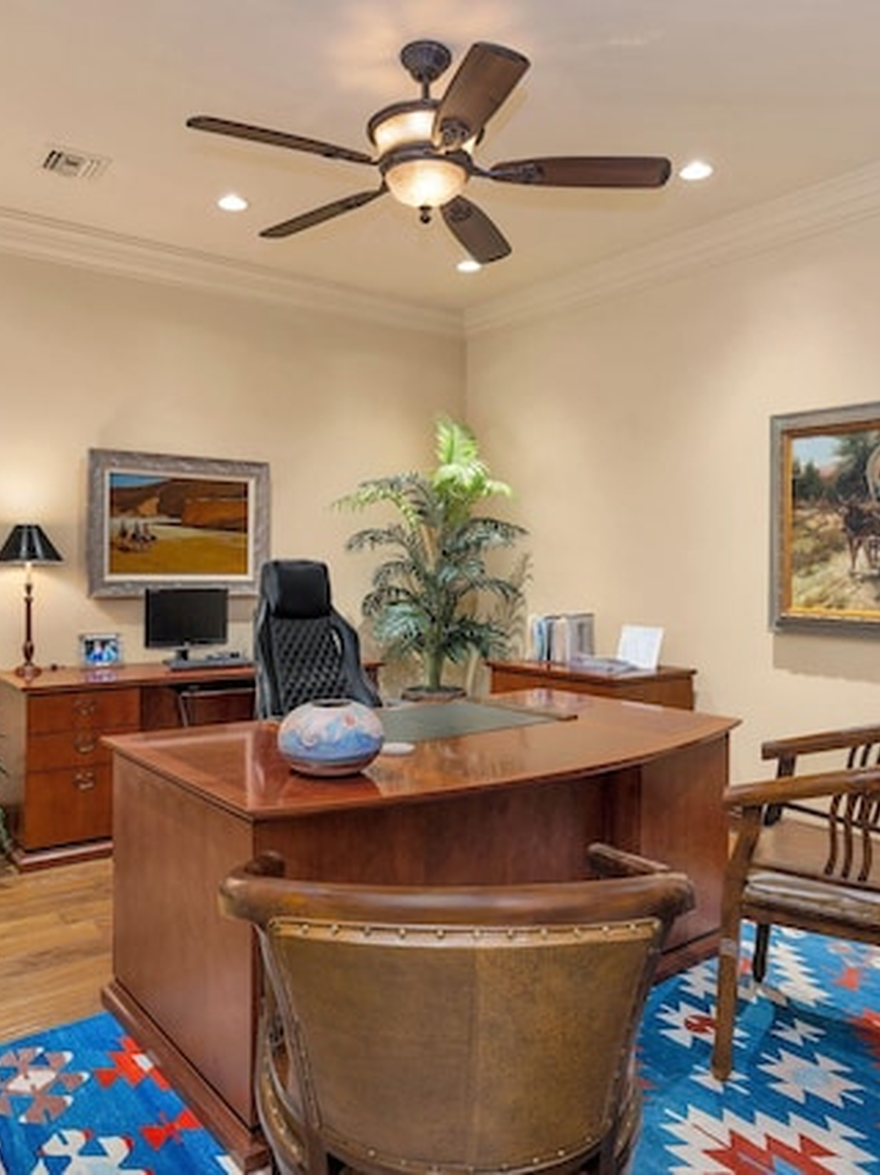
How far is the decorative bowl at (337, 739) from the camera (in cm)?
215.8
